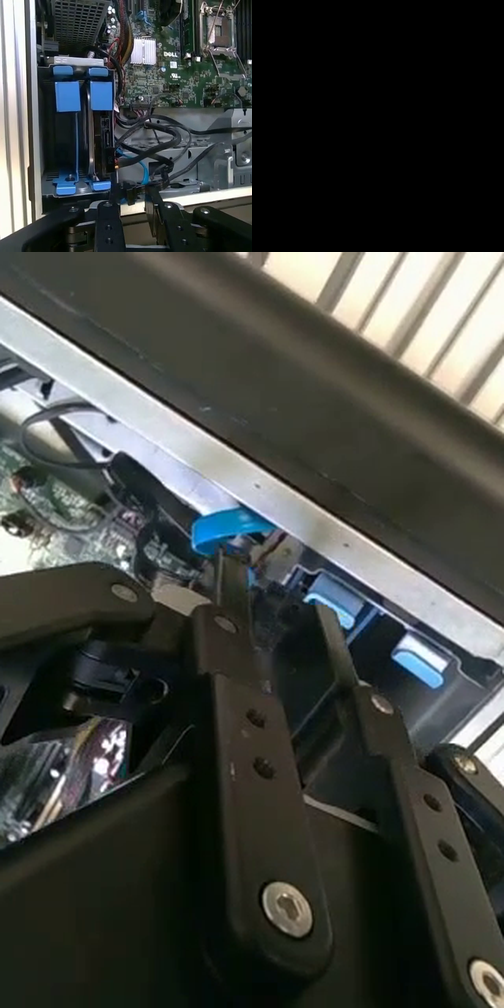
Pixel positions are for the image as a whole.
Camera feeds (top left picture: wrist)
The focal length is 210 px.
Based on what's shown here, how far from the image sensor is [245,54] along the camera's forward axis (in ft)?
1.344

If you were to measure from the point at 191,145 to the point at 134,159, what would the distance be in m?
0.139

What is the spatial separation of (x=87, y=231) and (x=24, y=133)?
0.848 ft

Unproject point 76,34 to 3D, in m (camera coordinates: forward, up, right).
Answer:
(0.248, 0.110, -0.060)

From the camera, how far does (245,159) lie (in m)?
0.313

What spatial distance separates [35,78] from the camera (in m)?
0.161

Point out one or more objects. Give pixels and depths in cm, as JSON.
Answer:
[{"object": "disk", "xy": [99, 137], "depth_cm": 19.3}]

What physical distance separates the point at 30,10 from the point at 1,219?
0.293 meters

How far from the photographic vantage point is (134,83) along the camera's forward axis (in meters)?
0.343

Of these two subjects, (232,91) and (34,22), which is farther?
(232,91)

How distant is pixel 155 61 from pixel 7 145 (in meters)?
0.273

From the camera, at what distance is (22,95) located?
12.45 inches

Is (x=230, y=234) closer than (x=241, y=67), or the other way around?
(x=230, y=234)

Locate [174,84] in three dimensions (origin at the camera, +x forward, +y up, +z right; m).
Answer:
(0.362, 0.071, 0.082)

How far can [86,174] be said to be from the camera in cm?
21.2

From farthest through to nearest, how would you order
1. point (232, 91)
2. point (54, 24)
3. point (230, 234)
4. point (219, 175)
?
point (232, 91) → point (219, 175) → point (54, 24) → point (230, 234)

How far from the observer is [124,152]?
0.243 m

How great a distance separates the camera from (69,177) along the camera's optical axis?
212 millimetres
